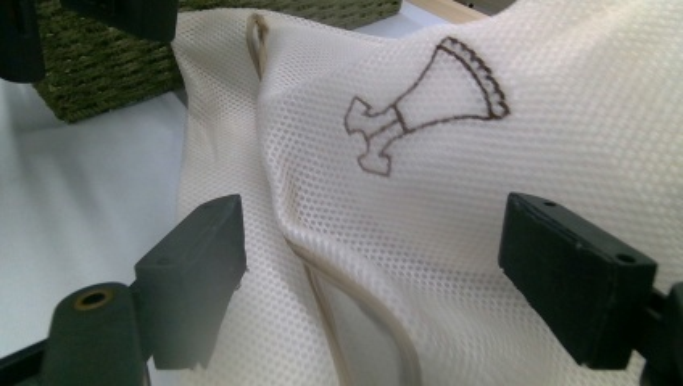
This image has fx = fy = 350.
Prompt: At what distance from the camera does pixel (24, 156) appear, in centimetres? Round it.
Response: Looks like 25 cm.

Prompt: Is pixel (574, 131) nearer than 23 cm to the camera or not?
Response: yes

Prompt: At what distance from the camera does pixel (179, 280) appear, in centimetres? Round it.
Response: About 7 cm from the camera.

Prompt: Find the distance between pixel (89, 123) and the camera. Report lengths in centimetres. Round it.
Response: Approximately 28 cm.

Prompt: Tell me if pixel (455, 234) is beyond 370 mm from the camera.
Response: no

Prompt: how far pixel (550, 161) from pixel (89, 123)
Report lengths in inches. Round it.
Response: I'd say 13 in.

